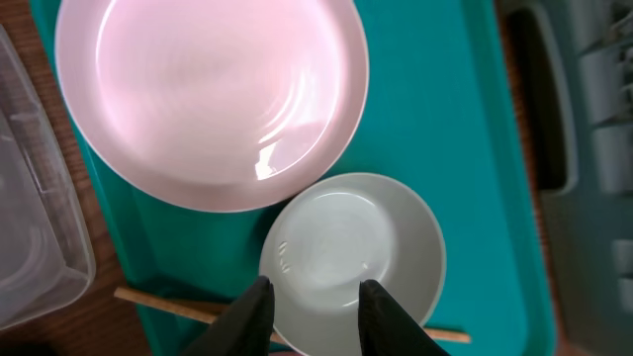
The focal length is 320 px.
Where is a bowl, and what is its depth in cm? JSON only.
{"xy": [214, 85], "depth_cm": 21.5}
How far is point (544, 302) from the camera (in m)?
0.27
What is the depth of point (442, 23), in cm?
25.3
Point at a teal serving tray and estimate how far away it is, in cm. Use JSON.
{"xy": [436, 139], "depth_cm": 25.7}
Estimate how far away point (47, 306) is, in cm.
19.9
